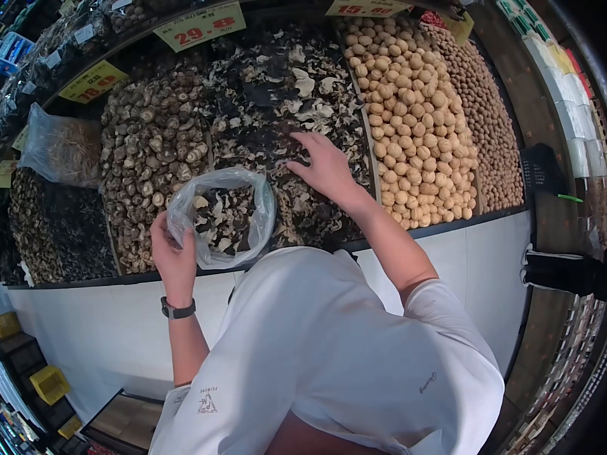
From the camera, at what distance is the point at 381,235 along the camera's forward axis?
40.3cm

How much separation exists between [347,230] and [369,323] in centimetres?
39.6

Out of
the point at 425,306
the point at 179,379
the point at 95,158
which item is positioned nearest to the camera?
the point at 425,306

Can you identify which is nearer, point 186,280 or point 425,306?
point 425,306

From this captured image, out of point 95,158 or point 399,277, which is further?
point 95,158

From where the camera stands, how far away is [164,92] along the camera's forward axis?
0.46 m

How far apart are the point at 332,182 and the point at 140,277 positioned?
0.67 metres

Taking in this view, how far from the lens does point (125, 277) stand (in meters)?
0.61

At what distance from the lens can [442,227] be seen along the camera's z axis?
64.4 cm

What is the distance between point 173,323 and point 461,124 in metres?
0.83

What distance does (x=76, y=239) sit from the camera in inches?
19.93

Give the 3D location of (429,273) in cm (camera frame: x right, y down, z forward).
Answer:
(23.9, 8.4, 38.8)

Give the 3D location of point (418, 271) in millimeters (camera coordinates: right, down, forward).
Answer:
(214, 80, 390)

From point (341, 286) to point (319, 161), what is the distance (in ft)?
0.72

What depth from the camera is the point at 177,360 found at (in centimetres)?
33.8

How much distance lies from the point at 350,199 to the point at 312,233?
0.23 metres

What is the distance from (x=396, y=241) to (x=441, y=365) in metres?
0.25

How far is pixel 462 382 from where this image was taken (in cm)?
14.6

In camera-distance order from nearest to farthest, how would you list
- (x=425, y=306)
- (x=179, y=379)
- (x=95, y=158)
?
(x=425, y=306) < (x=179, y=379) < (x=95, y=158)

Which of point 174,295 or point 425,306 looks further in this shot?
point 174,295

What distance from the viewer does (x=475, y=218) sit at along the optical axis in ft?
2.15

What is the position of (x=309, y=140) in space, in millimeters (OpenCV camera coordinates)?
(12, -162, 413)

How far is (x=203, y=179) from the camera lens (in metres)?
0.39
